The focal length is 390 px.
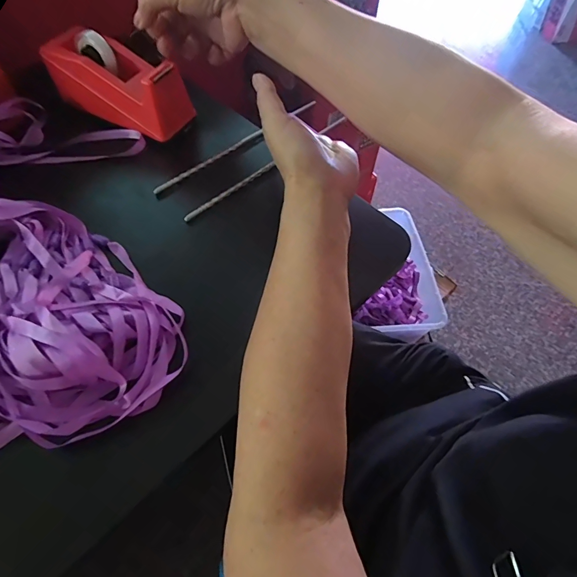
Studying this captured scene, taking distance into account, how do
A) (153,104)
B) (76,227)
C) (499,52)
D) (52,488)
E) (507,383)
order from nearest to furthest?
(52,488), (76,227), (153,104), (507,383), (499,52)

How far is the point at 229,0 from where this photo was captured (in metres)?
0.324

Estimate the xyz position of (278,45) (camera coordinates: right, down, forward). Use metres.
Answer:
(-0.009, -0.212, 0.337)

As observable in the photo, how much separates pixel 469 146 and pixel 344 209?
103mm

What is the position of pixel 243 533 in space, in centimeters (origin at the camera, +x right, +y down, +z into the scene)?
(-2.3, 12.8, 20.1)

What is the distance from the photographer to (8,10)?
1.447 feet

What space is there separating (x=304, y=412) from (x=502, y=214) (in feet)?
0.681

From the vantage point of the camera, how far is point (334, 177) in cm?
31.1

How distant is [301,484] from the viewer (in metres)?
0.210

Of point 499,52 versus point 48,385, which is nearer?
point 48,385

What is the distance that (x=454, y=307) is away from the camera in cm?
124.0

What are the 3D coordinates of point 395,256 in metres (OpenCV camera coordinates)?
(0.099, -0.030, 0.360)

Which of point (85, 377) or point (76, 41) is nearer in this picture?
point (85, 377)

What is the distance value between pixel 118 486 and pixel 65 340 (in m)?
0.183

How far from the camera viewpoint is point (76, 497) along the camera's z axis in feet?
1.074

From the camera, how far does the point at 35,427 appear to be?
0.253m

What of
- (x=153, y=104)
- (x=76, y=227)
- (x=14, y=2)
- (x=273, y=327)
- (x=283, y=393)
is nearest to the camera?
(x=283, y=393)

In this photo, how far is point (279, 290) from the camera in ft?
0.888

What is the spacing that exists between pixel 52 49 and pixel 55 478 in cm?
42.7

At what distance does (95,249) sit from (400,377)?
372mm

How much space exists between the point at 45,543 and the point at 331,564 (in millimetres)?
237

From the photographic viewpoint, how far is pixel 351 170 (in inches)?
13.00
